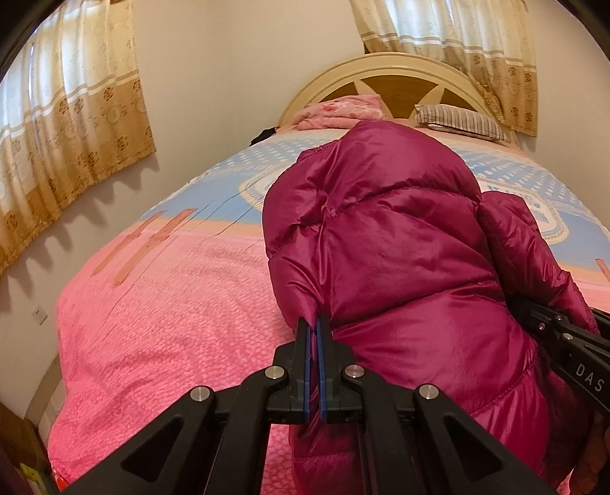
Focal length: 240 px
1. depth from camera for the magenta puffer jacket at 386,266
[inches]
4.5 inches
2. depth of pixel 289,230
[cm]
14.8 centimetres
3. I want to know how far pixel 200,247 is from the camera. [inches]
15.8 inches
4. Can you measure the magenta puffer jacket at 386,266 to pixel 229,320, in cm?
21.4 centimetres
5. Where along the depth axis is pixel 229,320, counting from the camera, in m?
0.266 metres
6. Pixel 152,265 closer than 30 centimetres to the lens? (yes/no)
No
